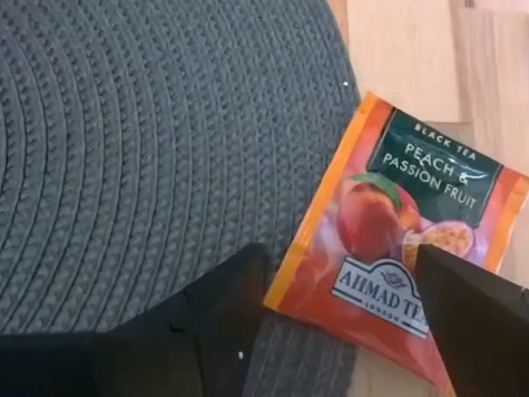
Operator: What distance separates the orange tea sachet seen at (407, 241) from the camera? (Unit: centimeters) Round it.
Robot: Approx. 11 cm
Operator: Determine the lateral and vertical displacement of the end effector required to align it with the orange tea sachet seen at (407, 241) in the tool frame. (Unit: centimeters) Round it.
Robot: Right 2 cm, up 0 cm
